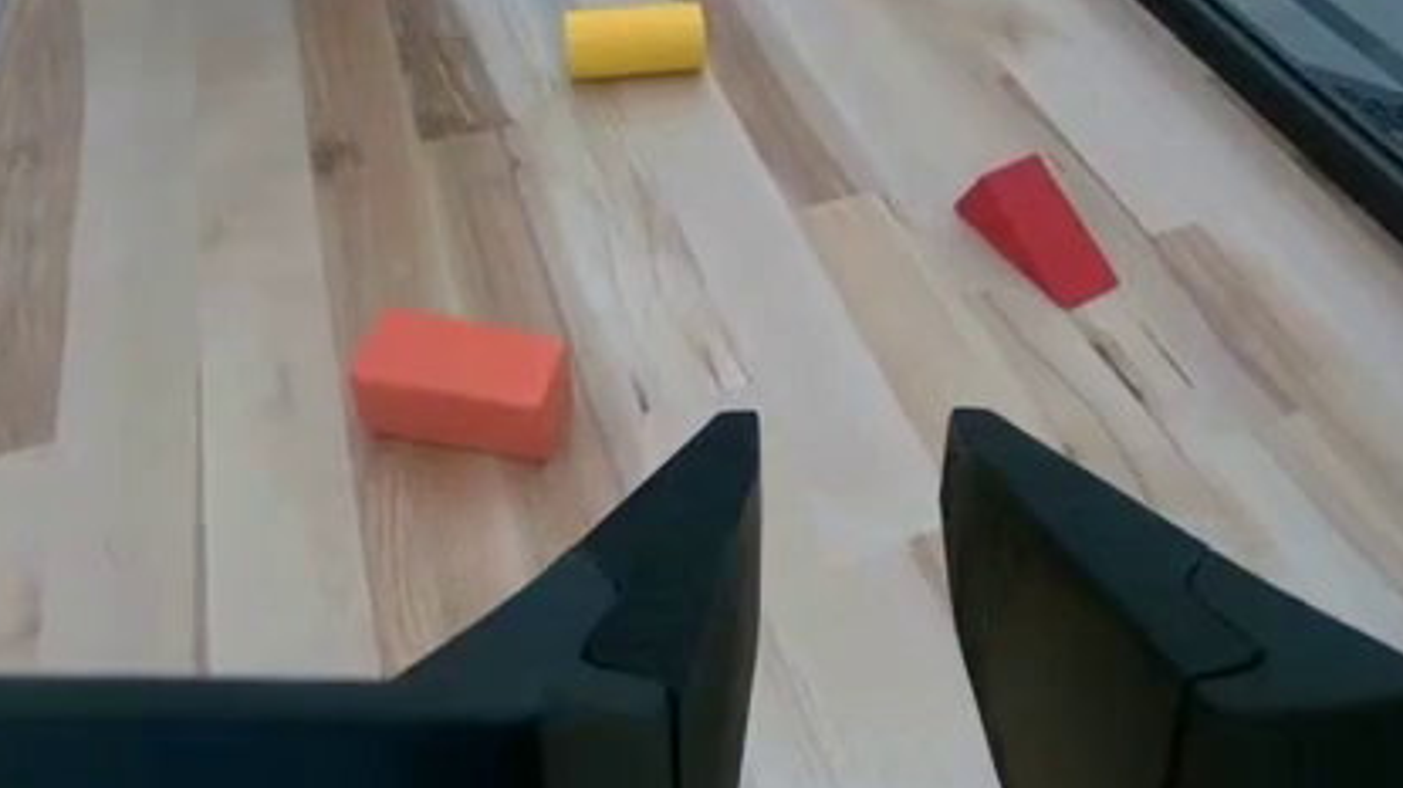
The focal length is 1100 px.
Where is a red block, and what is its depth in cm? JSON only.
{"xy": [1019, 211], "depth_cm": 41.6}
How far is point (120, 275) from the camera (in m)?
0.40
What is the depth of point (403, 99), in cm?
47.5
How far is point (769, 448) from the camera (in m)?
0.35
